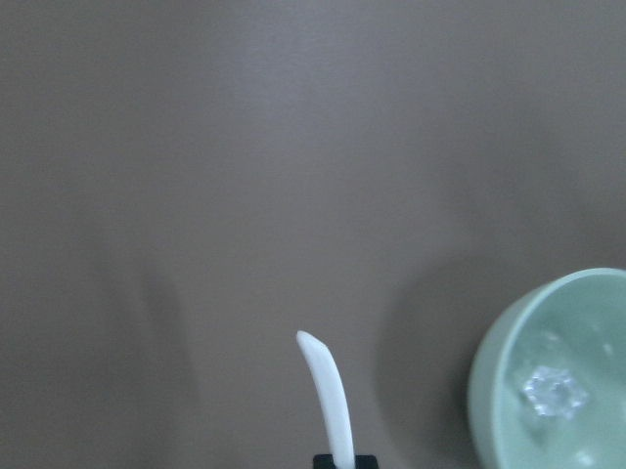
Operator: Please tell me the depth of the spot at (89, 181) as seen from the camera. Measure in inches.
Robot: 9.0 in
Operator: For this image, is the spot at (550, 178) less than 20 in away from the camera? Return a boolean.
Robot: true
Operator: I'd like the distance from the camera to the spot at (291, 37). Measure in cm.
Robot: 27.3 cm
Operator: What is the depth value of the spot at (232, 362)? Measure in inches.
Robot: 9.0 in
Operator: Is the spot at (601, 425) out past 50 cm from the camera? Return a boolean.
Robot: false
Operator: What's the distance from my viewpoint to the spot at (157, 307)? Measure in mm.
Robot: 226 mm
